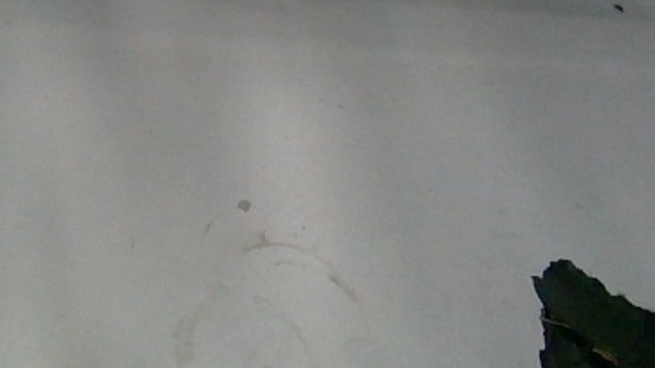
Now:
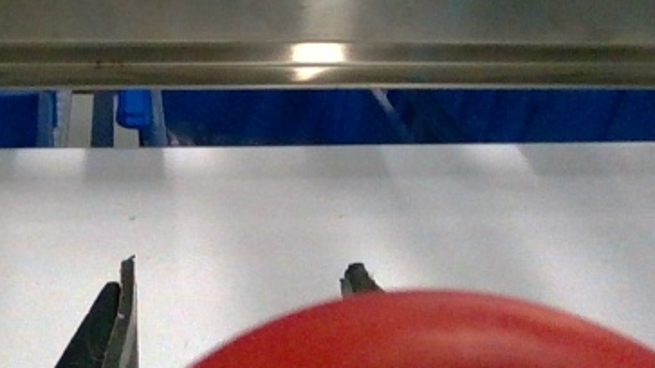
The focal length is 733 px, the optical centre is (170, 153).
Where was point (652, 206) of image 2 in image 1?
[587, 0]
